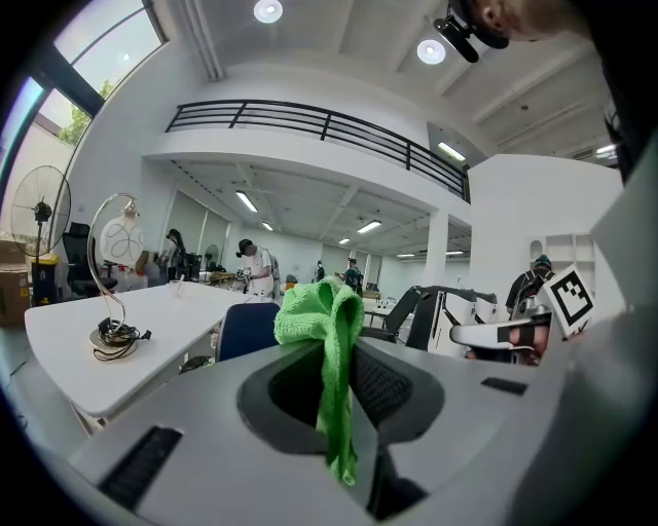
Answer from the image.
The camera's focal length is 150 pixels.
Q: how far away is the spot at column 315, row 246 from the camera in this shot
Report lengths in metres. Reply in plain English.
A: In camera coordinates, the spot at column 315, row 246 has a depth of 6.04m.
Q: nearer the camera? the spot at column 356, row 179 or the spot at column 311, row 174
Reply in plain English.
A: From the camera's viewpoint, the closer of the spot at column 356, row 179 and the spot at column 311, row 174 is the spot at column 356, row 179.
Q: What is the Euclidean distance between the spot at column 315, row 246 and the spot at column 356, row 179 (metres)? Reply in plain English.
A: The segment joining the spot at column 315, row 246 and the spot at column 356, row 179 has a length of 4.14m.
